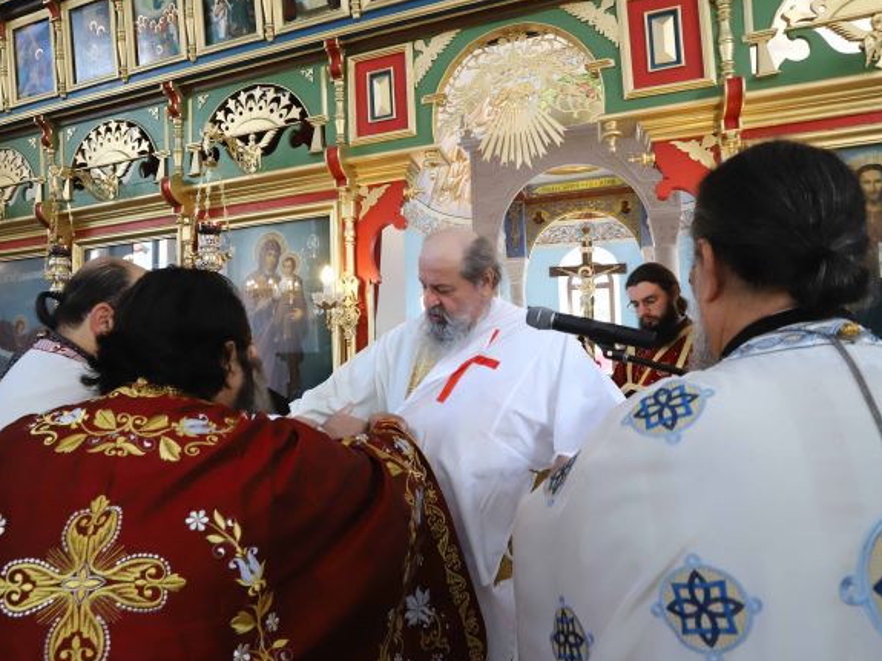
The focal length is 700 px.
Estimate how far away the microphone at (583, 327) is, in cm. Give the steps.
Edges: (526, 315), (655, 344)
True size parallel to the image plane: about 29.8 cm
Size in the image = sqrt((655 - 526)^2 + (344 - 315)^2) = 132 px
Depth = focal length * true size / size in the image = 700 * 29.8 / 132 = 158.0 cm
